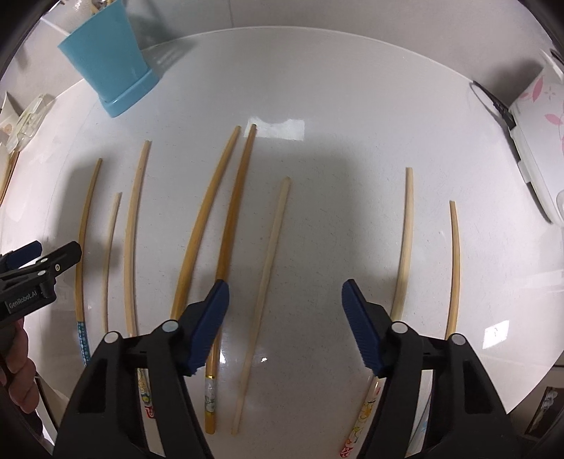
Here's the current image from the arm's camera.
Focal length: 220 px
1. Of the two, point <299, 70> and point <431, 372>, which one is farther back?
point <299, 70>
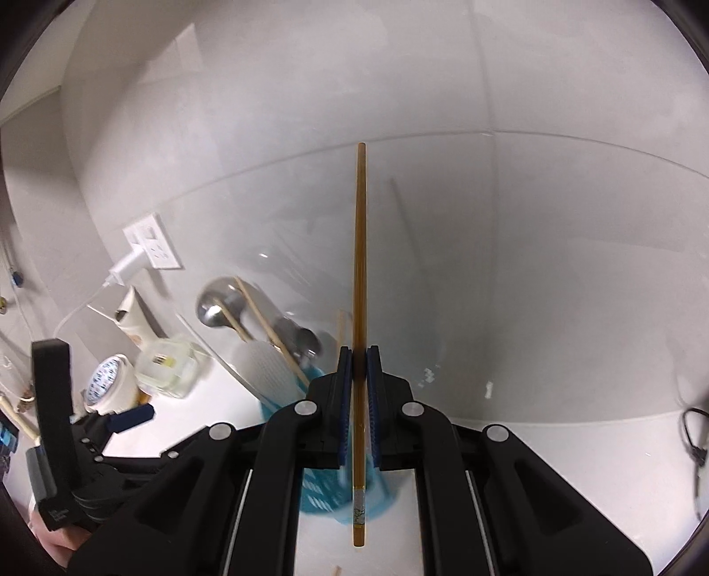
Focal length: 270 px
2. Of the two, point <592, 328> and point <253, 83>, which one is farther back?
point <592, 328>
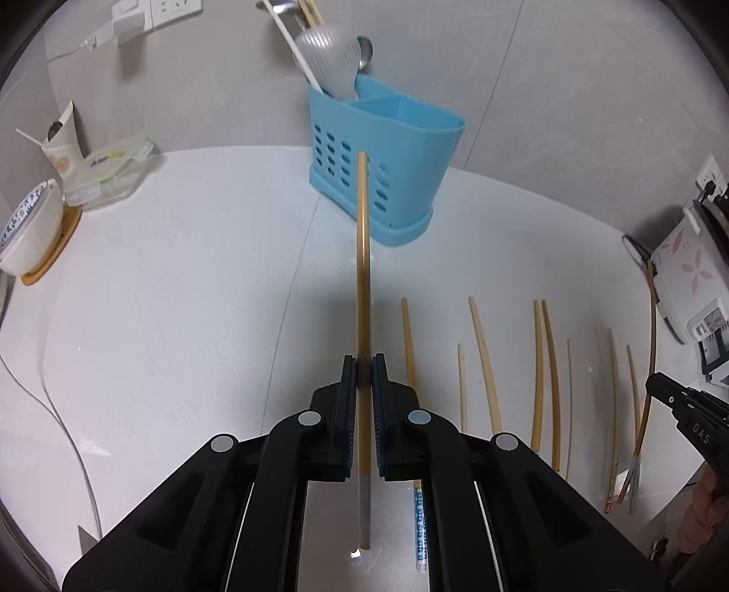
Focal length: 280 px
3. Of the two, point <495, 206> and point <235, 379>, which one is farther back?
point <495, 206>
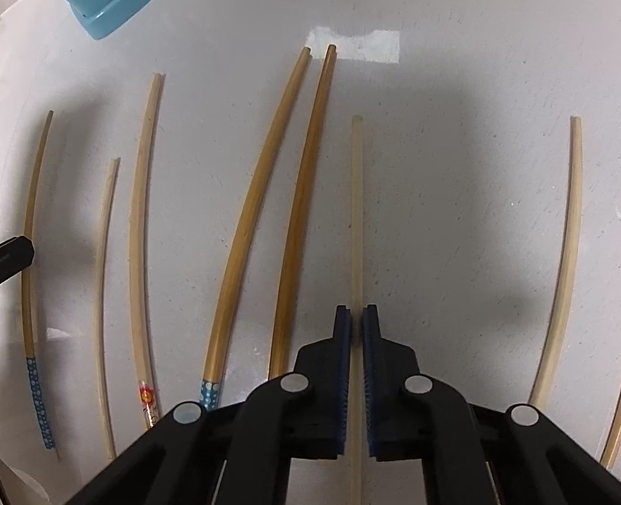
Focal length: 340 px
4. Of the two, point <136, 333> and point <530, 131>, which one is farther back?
point <136, 333>
